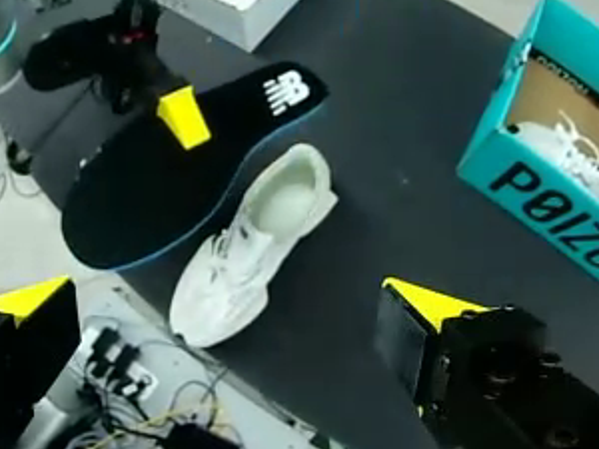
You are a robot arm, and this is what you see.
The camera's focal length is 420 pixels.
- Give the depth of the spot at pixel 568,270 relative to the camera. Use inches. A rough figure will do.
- Looks like 22 in.
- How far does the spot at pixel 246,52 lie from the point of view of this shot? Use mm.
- About 649 mm from the camera.
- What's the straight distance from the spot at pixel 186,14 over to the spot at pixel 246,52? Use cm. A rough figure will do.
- Somewhere around 14 cm.
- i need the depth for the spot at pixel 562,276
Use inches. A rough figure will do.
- Maybe 22 in.
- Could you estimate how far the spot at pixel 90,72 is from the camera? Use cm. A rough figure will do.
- Its depth is about 29 cm.
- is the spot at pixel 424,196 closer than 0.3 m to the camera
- no
